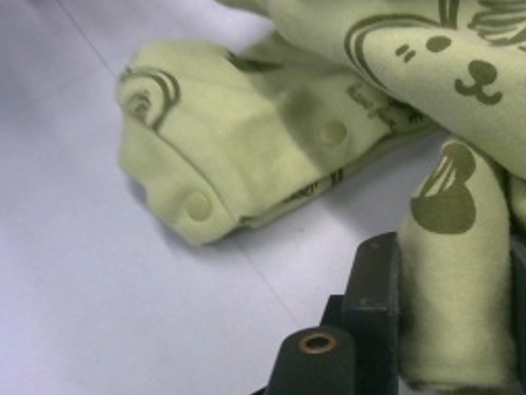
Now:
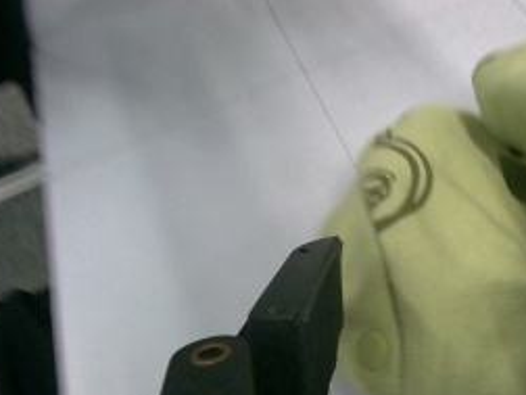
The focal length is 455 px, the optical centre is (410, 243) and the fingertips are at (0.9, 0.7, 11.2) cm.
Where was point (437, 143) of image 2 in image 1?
[170, 60]
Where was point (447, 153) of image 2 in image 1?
[181, 63]
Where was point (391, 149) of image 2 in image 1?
[136, 77]
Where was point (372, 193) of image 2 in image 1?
[138, 109]
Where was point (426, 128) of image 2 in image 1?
[157, 55]
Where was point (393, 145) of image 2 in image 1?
[136, 74]
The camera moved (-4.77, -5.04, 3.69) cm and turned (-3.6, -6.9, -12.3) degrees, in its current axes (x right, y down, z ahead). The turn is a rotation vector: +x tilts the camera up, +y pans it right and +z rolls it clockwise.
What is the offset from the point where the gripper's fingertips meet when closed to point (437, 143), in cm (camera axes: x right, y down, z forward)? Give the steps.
Same point in image 1: (170, 60)
Lens distortion: small
Corrected for the turn = (170, 60) rotated by (3.6, 6.9, 12.3) degrees = (275, -5)
Shift in x = 275 - 437 = -162 px
Pixels from centre = 275 - 410 = -135 px
Depth = (focal length · move right - pixels from centre · move ahead) / shift = (455 · (-4.77) - (-135) · 3.69) / (-162) = (-2170.35 - (-498.15)) / (-162) = -1672.2 / (-162) = 10.3 cm
Right of the camera = (x - centre x) · depth / focal length = (437 - 410) · 10.3 / 455 = 0.6 cm
Down from the camera = (y - centre y) · depth / focal length = (143 - 243) · 10.3 / 455 = -2.3 cm
Offset = (right, down, depth) - fingertips = (0.6, -2.3, 10.3) - (0.9, 0.7, 11.2) = (-0.3, -3.0, -0.9) cm
Between the fingers? no
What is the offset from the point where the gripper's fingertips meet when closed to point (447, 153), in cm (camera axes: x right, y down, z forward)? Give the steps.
Same point in image 1: (181, 63)
Lens distortion: small
Corrected for the turn = (181, 63) rotated by (3.6, 6.9, 12.3) degrees = (285, 0)
Shift in x = 285 - 447 = -162 px
Pixels from centre = 285 - 410 = -125 px
Depth = (focal length · move right - pixels from centre · move ahead) / shift = (455 · (-4.77) - (-125) · 3.69) / (-162) = (-2170.35 - (-461.25)) / (-162) = -1709.1 / (-162) = 10.5 cm
Right of the camera = (x - centre x) · depth / focal length = (447 - 410) · 10.5 / 455 = 0.9 cm
Down from the camera = (y - centre y) · depth / focal length = (153 - 243) · 10.5 / 455 = -2.1 cm
Offset = (right, down, depth) - fingertips = (0.9, -2.1, 10.5) - (0.9, 0.7, 11.2) = (0.0, -2.8, -0.7) cm
Between the fingers? no
